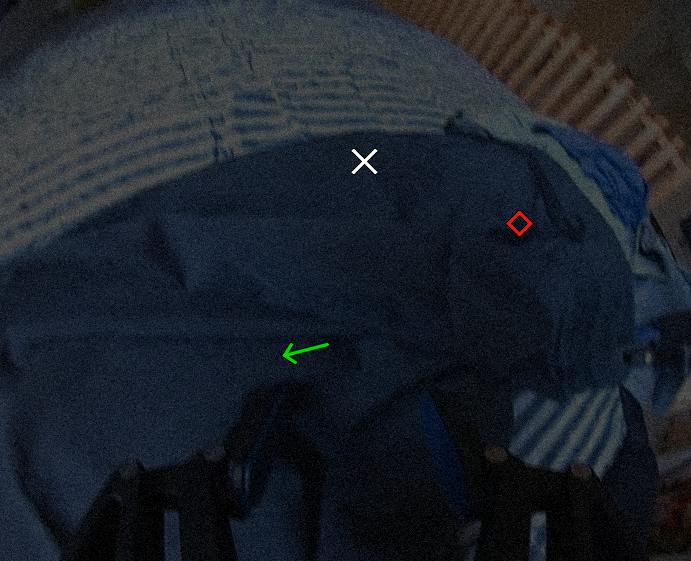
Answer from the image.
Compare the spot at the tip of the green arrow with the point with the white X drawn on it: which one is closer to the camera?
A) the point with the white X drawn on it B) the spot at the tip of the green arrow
B

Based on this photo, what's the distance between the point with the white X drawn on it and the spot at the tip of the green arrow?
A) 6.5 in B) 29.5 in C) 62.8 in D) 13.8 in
A

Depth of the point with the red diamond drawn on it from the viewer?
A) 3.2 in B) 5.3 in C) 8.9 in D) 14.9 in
C

